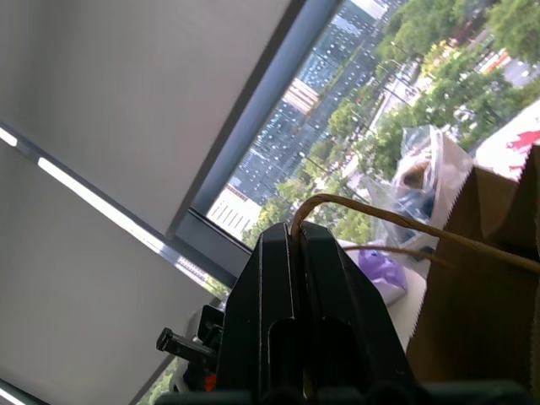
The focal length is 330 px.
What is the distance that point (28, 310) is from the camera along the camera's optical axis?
1.18 m

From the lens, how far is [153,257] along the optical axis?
1.00 meters

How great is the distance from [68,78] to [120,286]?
63.5 centimetres

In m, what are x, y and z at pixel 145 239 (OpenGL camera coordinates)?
(-0.349, -0.108, -0.982)

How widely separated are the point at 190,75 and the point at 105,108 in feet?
0.87

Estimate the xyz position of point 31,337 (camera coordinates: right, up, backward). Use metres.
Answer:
(-0.872, -0.509, -1.236)

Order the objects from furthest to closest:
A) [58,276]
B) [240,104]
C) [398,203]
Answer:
[58,276], [240,104], [398,203]

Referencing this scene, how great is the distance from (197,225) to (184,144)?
24.7 cm

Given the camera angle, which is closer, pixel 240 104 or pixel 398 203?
pixel 398 203

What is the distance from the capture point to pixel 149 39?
2.524 ft

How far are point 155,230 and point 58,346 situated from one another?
68.9 centimetres

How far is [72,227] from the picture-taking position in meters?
1.01

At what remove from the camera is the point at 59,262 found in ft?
3.51

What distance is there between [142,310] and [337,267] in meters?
1.15

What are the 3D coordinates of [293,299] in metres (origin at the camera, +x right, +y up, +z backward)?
(0.006, -0.020, -0.067)

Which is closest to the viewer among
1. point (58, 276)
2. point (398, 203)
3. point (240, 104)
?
point (398, 203)

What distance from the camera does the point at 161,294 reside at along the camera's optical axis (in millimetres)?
1050

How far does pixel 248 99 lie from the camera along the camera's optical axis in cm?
79.3

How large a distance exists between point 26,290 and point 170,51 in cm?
96.7

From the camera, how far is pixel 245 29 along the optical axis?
2.295 ft

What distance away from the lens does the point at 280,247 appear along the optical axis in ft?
0.27

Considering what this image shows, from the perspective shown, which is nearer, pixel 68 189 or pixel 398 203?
pixel 398 203
